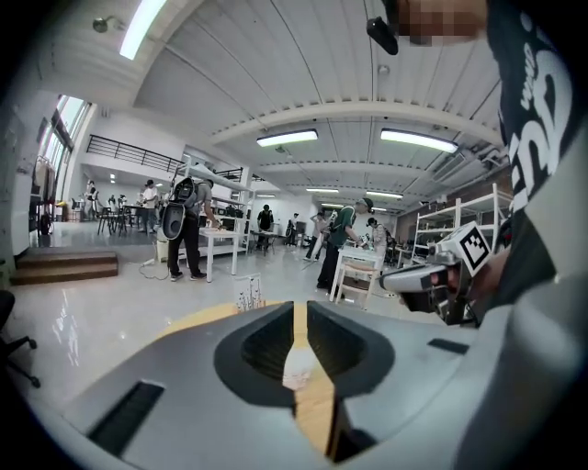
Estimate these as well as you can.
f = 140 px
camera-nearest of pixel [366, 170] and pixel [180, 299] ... Pixel [180, 299].
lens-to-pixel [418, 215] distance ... 3.38 metres.
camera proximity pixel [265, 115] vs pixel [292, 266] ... Pixel [265, 115].
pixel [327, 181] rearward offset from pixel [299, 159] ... 1.21 metres.
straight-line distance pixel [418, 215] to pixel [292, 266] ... 4.02 metres.
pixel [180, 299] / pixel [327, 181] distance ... 5.11 metres.
